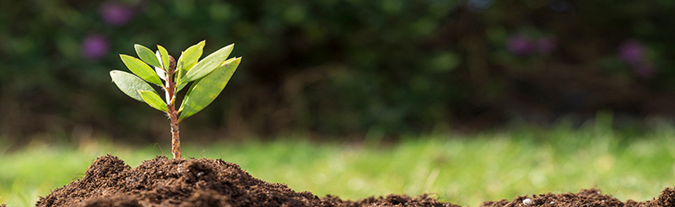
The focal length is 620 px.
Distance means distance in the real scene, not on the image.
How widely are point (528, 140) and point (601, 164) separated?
0.71m

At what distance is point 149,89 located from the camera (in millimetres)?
1233

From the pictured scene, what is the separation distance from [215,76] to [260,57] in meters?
3.27

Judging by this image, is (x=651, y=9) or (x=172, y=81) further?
(x=651, y=9)

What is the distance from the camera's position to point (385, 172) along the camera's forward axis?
2.74 m

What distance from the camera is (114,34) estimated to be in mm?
4130

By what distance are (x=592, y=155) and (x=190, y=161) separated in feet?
8.60

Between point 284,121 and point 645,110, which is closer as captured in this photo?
point 284,121

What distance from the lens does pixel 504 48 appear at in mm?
4394

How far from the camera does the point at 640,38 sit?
4.75 metres

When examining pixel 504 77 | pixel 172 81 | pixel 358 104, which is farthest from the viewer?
pixel 504 77

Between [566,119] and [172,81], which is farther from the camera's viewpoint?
[566,119]

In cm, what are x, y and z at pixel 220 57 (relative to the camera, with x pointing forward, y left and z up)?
(117, 22, 9)

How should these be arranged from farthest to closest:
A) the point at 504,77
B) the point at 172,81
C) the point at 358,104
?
the point at 504,77 → the point at 358,104 → the point at 172,81

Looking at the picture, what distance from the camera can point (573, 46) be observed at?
5.37m

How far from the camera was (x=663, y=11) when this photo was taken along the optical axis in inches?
183

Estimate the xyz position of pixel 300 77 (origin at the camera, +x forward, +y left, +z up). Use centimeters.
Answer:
(445, 27, 19)

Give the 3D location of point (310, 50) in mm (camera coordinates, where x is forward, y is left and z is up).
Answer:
(4522, 198, 383)

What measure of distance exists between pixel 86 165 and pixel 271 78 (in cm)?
217

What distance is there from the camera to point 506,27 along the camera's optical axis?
4975 millimetres

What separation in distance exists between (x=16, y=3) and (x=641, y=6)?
4.63 metres

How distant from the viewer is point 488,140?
3.68 meters

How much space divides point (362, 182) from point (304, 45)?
219cm
